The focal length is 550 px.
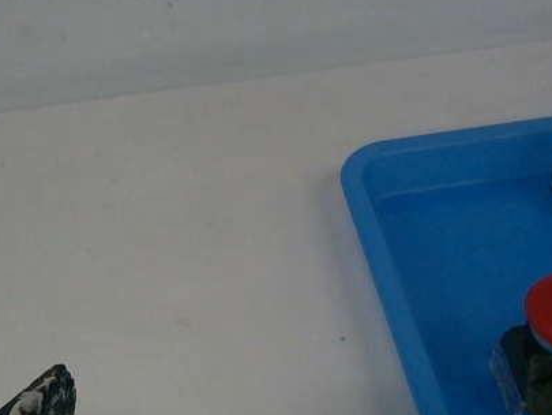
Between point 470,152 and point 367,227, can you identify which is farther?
point 470,152

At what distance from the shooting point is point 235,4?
1.555ft

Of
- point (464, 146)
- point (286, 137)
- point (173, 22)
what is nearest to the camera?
point (464, 146)

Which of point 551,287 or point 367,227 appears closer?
point 551,287

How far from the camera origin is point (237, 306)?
312 millimetres

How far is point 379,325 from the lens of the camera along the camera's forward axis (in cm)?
29.8

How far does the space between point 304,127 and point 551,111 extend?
0.605ft

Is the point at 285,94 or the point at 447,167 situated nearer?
the point at 447,167

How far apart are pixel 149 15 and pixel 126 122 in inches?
3.69

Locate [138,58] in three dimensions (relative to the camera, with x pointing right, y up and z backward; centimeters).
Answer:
(-11.8, 12.7, -48.3)

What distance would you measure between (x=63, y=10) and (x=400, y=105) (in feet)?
0.924

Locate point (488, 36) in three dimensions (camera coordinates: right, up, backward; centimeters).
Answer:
(19.0, 15.2, -51.4)

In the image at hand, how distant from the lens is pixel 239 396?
27.2 cm

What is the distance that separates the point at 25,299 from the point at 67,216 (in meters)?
0.070

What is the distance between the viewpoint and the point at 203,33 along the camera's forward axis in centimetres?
48.1

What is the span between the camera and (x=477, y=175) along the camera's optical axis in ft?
1.206

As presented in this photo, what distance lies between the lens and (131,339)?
0.300m

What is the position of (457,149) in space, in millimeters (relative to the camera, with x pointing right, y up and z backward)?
(114, 36, -357)

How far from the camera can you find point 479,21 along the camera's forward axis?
1.665 ft

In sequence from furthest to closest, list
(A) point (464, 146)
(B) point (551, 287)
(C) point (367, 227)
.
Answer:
1. (A) point (464, 146)
2. (C) point (367, 227)
3. (B) point (551, 287)

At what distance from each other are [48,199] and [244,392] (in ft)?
0.678

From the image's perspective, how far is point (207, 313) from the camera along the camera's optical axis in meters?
0.310

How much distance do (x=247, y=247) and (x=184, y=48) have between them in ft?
0.732
